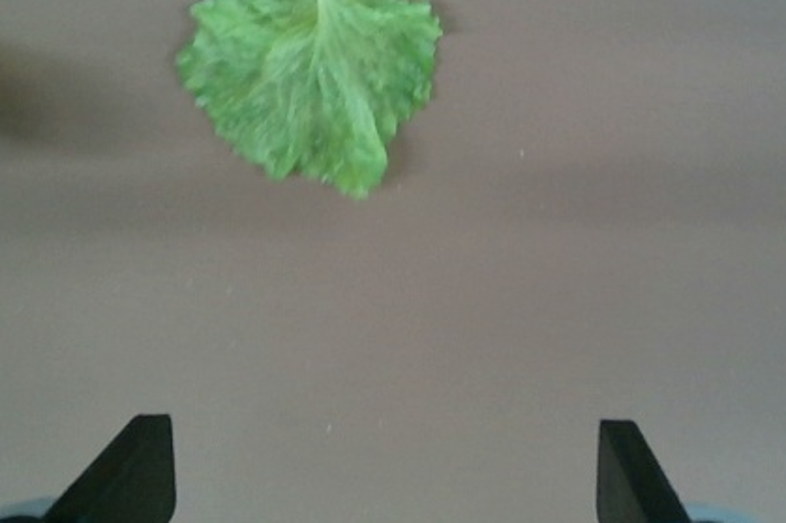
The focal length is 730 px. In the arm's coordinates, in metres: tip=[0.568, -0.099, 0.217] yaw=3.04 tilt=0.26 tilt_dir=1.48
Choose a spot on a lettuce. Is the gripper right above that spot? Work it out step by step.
Lettuce: at (314, 40)
Where the gripper would land: (411, 132)
Error right in the picture ≈ -0.042 m
Error up in the picture ≈ 0.052 m
Picture right, in the arm's axes = (cos(yaw), sin(yaw)) = (cos(3.04), sin(3.04)) = (-0.995, 0.101)
Picture up, in the arm's axes = (-sin(yaw), cos(yaw)) = (-0.101, -0.995)
Move = error right × picture right + error up × picture up = -0.042 × (-0.995, 0.101) + 0.052 × (-0.101, -0.995) = (0.037, -0.056) m
Goal = tip + move = (0.568, -0.099) + (0.037, -0.056) = (0.605, -0.155) m
Distance to move = √(0.037² + (-0.056)²) = 0.067 m
Lined up (within 0.02 m)? 0.067 ≥ 0.02, so no
